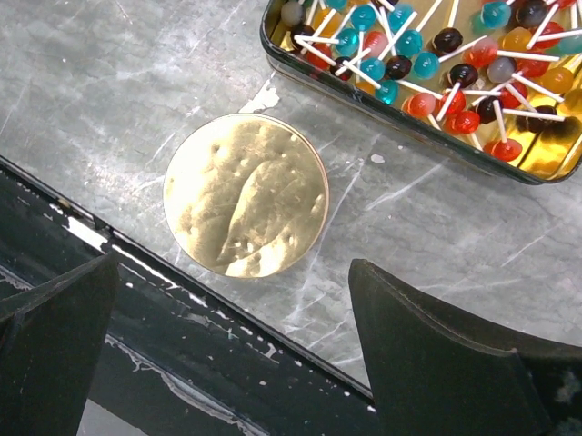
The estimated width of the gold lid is 8.2 cm.
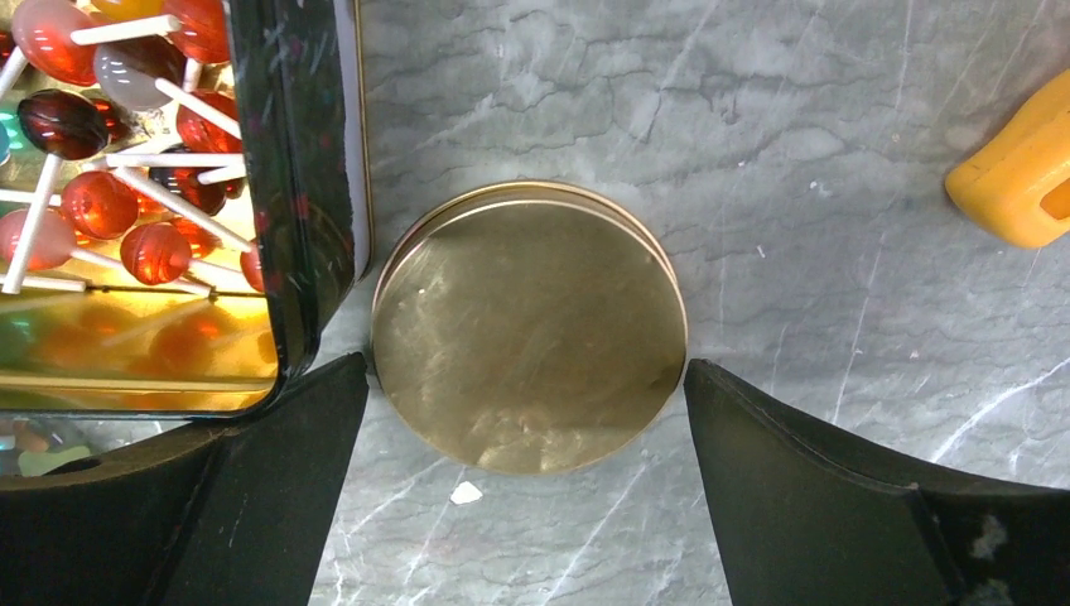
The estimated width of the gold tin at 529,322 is 8.1 cm.
